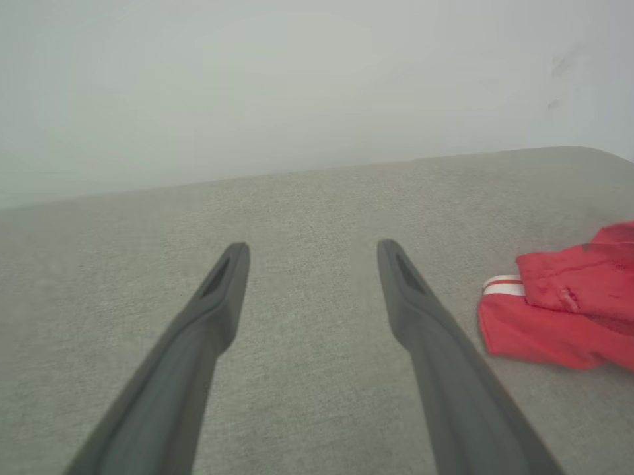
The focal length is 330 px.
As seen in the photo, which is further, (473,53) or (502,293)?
(473,53)

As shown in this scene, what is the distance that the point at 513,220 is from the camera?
13.67 inches

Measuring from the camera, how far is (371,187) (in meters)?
0.404

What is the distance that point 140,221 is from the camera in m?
0.347

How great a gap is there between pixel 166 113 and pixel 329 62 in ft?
0.914

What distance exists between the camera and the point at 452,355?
65 millimetres

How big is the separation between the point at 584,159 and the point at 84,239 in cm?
71.3

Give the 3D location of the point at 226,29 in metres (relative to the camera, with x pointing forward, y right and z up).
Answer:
(0.461, -0.134, 0.307)

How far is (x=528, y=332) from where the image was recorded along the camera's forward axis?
222 mm

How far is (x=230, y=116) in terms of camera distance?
54.1cm

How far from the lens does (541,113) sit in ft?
2.269

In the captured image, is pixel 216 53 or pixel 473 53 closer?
pixel 216 53

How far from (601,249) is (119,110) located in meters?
0.618

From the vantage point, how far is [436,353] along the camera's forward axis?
0.067 meters

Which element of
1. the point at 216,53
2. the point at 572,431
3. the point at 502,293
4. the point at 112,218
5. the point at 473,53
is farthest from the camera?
the point at 473,53

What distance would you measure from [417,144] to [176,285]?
0.562 metres

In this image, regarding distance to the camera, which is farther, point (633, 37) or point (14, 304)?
point (633, 37)

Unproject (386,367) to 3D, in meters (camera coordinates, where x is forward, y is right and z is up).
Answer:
(0.222, 0.048, -0.089)

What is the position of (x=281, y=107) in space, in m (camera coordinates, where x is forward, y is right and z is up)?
(0.551, -0.062, 0.226)

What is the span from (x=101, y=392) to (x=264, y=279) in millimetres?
133

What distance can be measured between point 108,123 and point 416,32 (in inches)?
20.72

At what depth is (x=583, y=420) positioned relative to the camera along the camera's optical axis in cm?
19.9

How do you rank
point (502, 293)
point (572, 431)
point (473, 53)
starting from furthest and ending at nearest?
point (473, 53) → point (502, 293) → point (572, 431)
